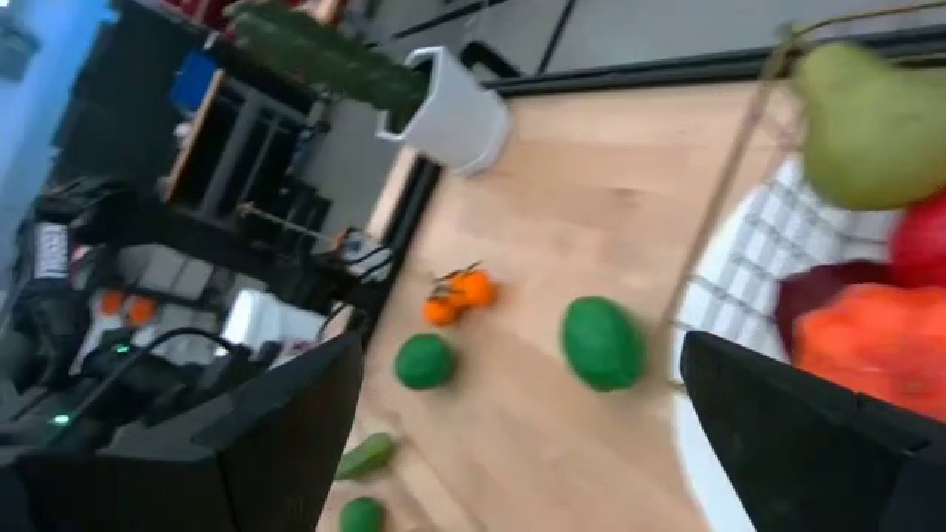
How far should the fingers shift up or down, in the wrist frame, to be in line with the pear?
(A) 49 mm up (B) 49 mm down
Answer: (A) 49 mm up
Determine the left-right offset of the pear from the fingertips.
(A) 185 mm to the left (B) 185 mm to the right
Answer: (B) 185 mm to the right
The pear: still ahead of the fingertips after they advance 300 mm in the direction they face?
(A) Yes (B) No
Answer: (B) No
